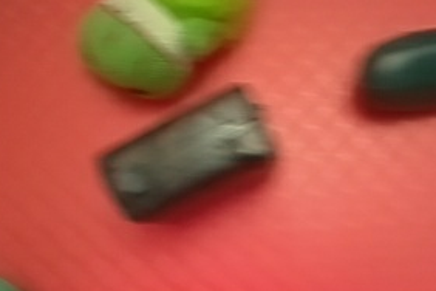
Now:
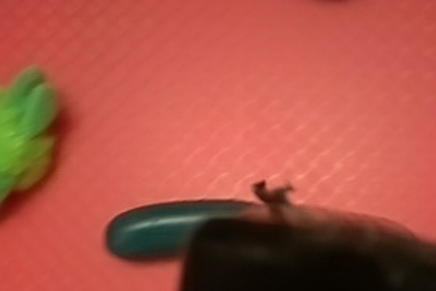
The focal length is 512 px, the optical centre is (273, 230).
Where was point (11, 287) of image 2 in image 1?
hidden
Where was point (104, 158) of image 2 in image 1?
[310, 9]
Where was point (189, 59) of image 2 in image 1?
out of view
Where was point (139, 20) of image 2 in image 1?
out of view
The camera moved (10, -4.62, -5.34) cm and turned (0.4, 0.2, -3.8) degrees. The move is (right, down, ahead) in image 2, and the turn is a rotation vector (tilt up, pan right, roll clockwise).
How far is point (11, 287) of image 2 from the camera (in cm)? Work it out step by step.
Same point in image 1: hidden, so can't triangulate
Depth by eye ≈ 24.1 cm
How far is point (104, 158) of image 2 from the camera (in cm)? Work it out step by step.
Same point in image 1: (310, 9)
Lens distortion: small
Without the rotation = (310, 9) rotated by (-0.4, -0.2, 3.8) degrees = (322, 16)
Shift in x = 322 - 104 = 218 px
Pixels from centre = 322 - 273 = 49 px
Depth = (focal length × move right - pixels from centre × move ahead) / shift = (512 × 10 - 49 × (-5.34)) / 218 = (5120 - (-261.66)) / 218 = 5381.66 / 218 = 24.7 cm
